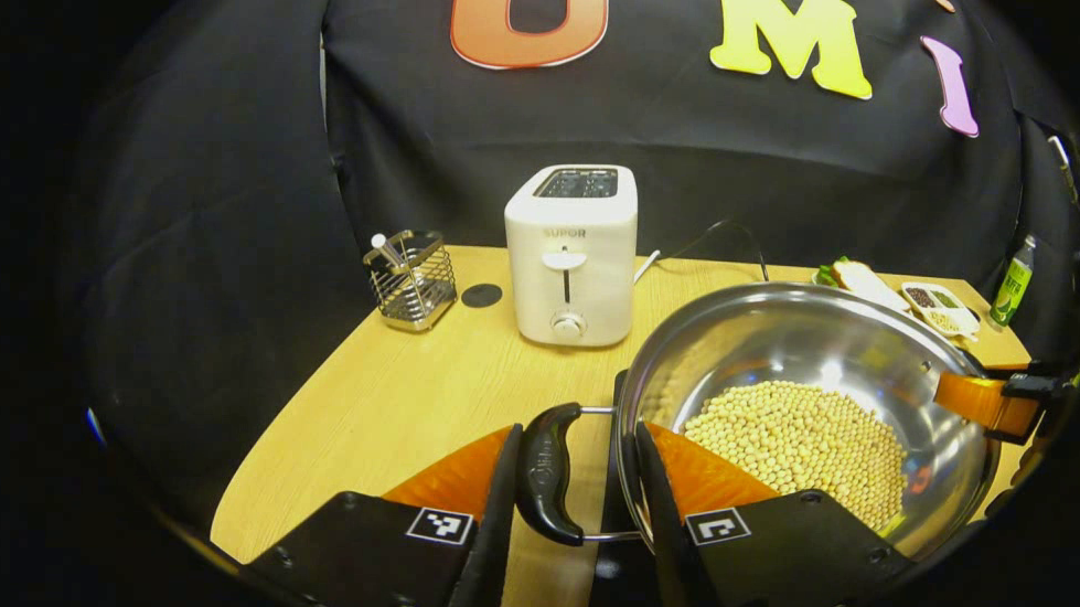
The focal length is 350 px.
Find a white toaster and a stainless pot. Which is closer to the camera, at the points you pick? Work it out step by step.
White toaster: at (570, 214), depth ≈ 26.6 cm
Stainless pot: at (771, 330), depth ≈ 24.0 cm
Compare the depths: 24.0 < 26.6
Answer: stainless pot
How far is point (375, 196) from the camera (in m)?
0.545
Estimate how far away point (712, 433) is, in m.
0.194
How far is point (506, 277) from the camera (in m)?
0.462
